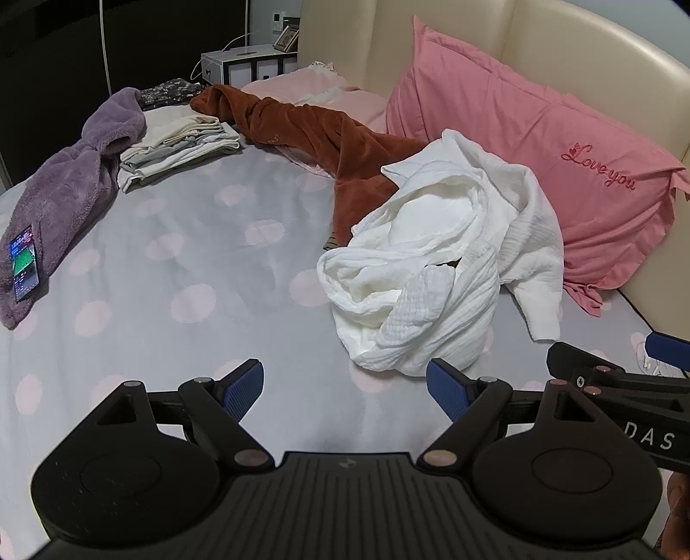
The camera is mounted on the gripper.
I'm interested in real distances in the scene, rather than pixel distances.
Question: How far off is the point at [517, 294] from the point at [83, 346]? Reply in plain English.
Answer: I'd say 27 in.

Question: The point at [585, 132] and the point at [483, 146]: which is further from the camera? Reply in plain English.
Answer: I think the point at [483, 146].

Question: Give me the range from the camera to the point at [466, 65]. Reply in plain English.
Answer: I'd say 22 in.

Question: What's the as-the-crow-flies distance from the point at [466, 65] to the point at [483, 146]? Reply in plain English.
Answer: 8 in or so.

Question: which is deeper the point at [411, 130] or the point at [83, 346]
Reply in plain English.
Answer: The point at [411, 130] is the more distant one.

